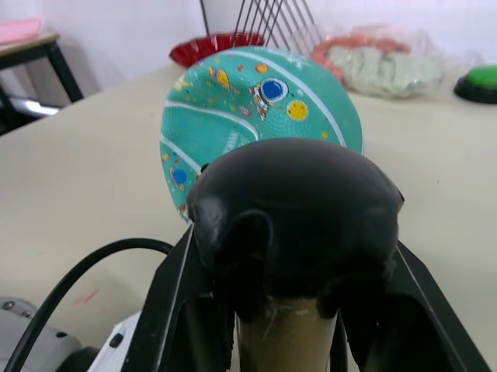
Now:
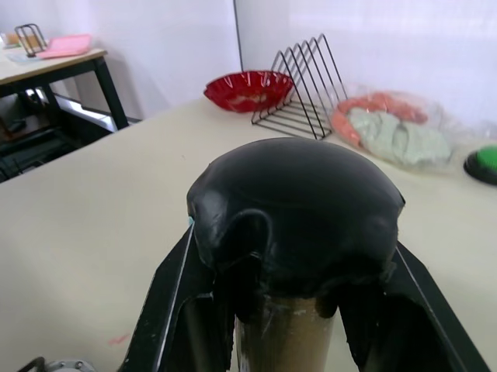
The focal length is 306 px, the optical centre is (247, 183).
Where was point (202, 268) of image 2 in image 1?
on the gripper
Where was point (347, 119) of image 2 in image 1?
[327, 58]
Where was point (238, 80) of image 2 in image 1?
[204, 45]
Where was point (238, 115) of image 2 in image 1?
hidden
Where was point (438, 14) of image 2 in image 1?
out of view
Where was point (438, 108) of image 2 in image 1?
[423, 36]
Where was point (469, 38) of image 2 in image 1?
out of view
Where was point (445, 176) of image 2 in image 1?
[438, 100]
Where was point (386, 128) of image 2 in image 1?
[369, 60]
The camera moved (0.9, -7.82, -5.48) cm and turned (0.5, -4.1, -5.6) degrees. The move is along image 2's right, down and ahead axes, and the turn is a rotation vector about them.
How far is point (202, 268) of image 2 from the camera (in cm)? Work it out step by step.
In image 1: it moves with the camera, so can't triangulate
Depth ≈ 6.3 cm
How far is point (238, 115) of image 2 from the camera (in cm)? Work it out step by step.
In image 1: hidden, so can't triangulate
Depth ≈ 73.8 cm
